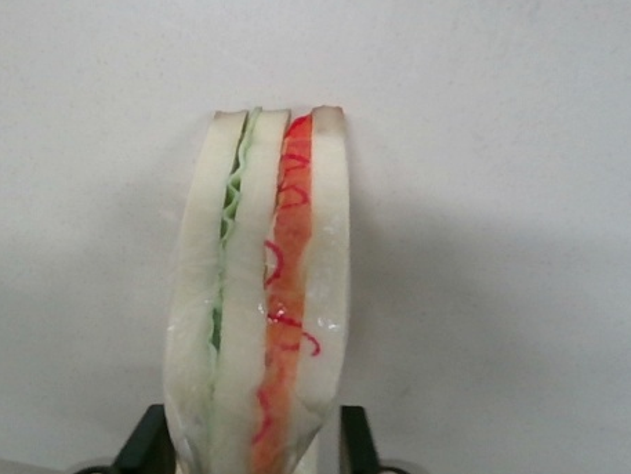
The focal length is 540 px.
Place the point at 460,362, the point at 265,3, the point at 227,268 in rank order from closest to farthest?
the point at 227,268, the point at 265,3, the point at 460,362

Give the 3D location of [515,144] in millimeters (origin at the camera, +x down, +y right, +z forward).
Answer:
(-33, 73, 198)

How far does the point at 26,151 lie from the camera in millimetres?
195

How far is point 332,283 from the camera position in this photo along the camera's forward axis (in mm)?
150

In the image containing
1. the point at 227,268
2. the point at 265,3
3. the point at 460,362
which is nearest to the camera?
the point at 227,268

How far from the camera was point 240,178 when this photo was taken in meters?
0.167

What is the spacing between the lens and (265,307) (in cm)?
14.3

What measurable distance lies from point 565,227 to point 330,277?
0.107 m

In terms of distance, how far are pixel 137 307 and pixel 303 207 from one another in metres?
0.092

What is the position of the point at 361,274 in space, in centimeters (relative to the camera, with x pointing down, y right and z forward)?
(1.5, 1.8, 20.8)

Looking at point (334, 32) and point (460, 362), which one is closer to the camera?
point (334, 32)

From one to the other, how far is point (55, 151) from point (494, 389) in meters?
0.196

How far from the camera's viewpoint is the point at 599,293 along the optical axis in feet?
0.696

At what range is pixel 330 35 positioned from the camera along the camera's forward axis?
18.7cm

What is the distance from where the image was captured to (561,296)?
21.2 cm

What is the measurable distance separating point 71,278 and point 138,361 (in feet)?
0.141

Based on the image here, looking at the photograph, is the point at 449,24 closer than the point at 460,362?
Yes

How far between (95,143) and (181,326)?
9.1cm

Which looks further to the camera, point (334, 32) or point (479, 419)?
point (479, 419)

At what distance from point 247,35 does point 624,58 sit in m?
0.131

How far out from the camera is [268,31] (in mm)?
187

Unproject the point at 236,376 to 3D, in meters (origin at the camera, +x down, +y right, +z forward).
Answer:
(0.035, -0.020, 0.132)

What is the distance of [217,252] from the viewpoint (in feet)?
0.496
